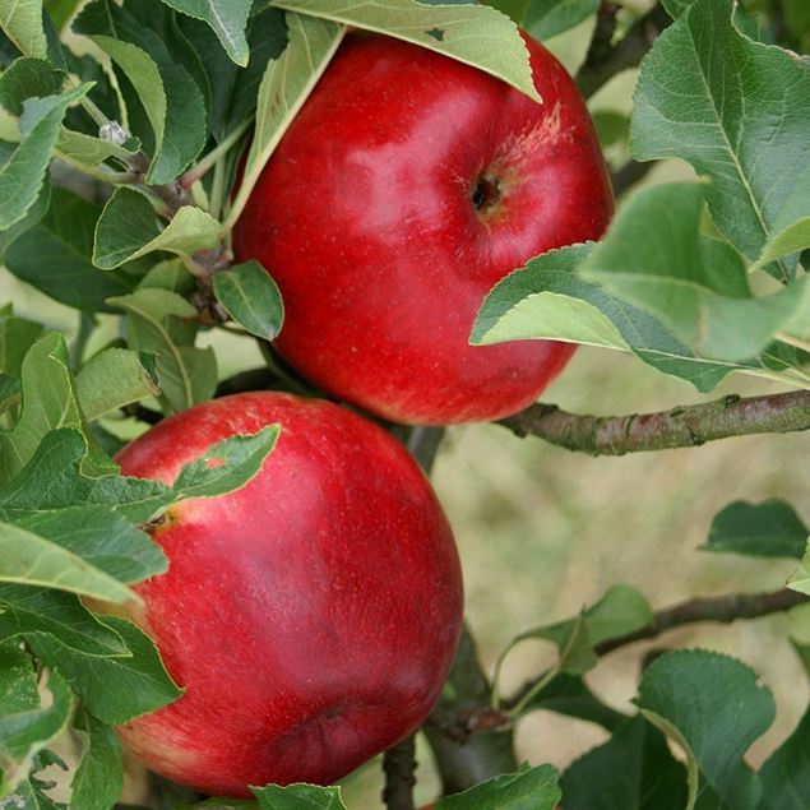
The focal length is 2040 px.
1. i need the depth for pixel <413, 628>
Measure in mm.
415 mm
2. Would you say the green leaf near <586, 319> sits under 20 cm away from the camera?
No
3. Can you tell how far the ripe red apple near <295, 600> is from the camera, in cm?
39.8 cm
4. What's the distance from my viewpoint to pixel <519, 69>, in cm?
40.3 cm
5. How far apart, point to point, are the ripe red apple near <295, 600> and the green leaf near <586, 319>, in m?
0.087 m
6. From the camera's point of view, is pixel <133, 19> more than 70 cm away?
No
